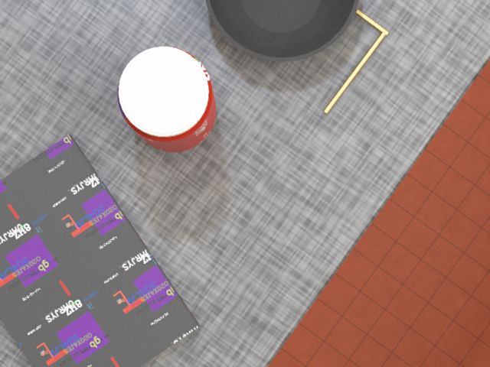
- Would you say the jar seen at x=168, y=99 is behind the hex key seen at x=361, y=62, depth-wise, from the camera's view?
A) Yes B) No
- B
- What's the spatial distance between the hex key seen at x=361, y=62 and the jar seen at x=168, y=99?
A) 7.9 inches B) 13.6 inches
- A
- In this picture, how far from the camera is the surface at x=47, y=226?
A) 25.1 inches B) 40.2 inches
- B
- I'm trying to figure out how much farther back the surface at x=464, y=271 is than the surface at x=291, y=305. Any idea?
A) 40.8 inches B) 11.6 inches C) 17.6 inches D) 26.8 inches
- D
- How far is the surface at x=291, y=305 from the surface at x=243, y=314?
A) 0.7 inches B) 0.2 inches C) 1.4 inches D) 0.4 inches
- C
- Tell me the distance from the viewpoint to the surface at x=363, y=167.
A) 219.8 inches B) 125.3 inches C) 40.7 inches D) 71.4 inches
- C
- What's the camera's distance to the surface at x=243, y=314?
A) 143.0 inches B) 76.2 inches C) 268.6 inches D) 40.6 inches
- D
